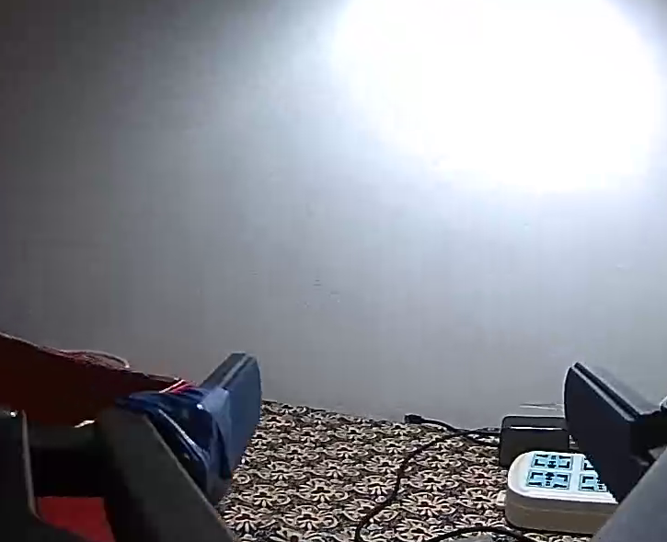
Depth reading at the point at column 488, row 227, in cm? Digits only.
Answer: 70.6
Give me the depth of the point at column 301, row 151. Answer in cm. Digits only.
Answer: 77.4
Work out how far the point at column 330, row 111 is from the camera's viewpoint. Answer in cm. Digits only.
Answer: 75.8
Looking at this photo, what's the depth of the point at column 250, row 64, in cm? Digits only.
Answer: 78.9
